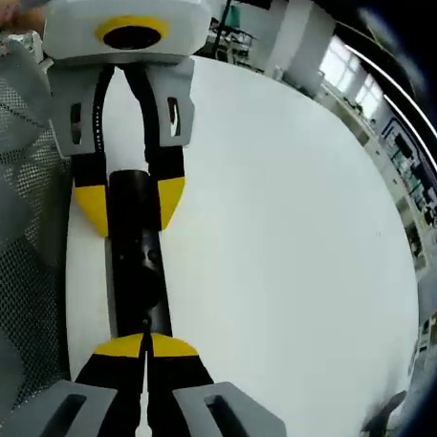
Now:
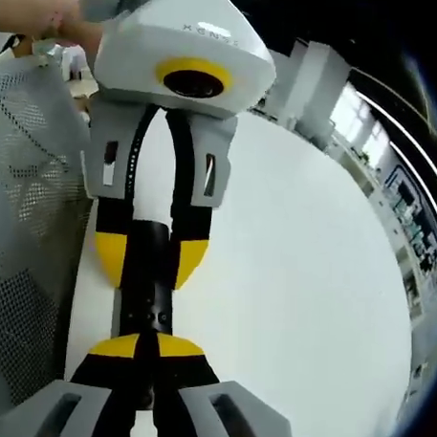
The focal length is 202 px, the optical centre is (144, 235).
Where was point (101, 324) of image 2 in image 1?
[95, 276]
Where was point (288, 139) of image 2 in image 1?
[273, 87]
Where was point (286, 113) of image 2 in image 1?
[271, 64]
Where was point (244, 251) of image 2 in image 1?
[229, 193]
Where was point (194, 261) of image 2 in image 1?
[174, 199]
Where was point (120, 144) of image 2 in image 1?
[83, 105]
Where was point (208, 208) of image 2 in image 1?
[178, 147]
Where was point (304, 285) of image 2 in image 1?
[297, 226]
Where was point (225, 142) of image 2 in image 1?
[184, 85]
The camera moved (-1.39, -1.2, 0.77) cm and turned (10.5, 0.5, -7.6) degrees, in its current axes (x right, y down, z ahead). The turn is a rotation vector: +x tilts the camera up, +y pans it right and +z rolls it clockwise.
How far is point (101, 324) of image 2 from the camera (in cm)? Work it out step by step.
Same point in image 1: (95, 276)
Lens distortion: too large to triangulate
Depth ≈ 13.6 cm
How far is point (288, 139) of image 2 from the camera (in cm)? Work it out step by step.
Same point in image 1: (273, 87)
Lens distortion: too large to triangulate
Depth ≈ 50.2 cm
